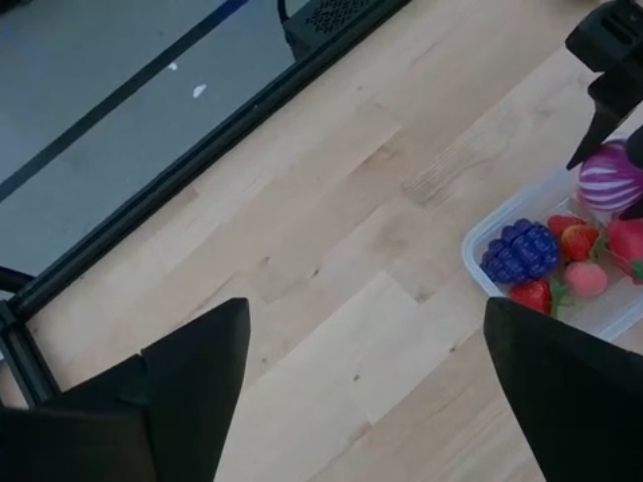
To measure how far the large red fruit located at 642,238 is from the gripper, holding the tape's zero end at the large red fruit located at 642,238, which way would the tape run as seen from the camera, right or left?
left
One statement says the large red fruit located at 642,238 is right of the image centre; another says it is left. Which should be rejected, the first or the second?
the second
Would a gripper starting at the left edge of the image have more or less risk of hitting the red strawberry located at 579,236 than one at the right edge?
less
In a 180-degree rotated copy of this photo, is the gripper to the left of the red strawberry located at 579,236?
no
